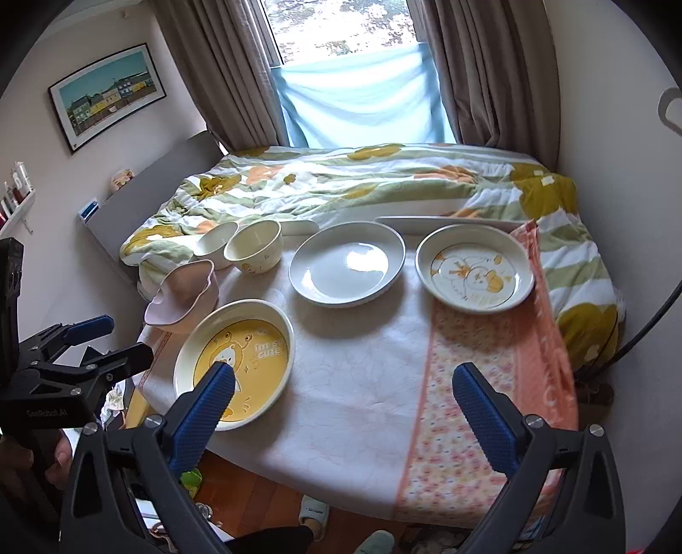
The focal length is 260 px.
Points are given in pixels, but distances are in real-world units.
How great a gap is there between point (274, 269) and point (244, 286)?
0.202 ft

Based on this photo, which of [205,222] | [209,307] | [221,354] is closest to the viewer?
[221,354]

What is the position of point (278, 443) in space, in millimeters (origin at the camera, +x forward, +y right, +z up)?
(245, -70, -169)

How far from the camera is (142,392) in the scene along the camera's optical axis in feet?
1.087

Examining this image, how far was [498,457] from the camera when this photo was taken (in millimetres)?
64

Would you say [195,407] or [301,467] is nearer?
[195,407]

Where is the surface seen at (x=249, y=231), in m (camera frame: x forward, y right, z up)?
(0.467, -0.177, 0.111)

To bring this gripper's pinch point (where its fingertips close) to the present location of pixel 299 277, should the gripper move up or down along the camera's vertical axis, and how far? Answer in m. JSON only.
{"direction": "up", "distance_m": 0.055}

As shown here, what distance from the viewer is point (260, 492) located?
2.411 feet

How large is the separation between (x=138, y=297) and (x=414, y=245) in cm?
140.3

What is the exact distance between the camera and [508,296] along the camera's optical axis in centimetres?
29.5

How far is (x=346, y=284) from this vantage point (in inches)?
15.04

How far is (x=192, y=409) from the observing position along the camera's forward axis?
0.076m

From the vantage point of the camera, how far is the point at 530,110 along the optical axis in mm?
768

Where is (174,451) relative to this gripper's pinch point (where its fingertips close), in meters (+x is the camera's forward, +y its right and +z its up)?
(-0.070, -0.055, -0.016)

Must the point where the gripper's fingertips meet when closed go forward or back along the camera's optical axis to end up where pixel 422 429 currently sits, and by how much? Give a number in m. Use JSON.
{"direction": "forward", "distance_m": 0.096}

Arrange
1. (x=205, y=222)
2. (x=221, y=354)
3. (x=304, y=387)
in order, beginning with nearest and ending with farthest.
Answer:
(x=304, y=387)
(x=221, y=354)
(x=205, y=222)

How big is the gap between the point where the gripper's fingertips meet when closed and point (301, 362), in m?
0.198

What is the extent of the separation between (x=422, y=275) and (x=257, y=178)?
1.198 m

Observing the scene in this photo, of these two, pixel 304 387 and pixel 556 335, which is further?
pixel 304 387

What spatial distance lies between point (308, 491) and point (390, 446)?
10.3cm

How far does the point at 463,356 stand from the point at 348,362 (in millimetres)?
134

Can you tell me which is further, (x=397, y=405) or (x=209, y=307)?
(x=209, y=307)

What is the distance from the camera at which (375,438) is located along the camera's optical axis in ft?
0.760

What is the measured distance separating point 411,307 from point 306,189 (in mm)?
876

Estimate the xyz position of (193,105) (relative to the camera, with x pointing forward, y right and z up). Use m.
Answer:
(1.213, -1.002, 1.247)

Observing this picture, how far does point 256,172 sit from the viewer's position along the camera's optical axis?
1.268 meters
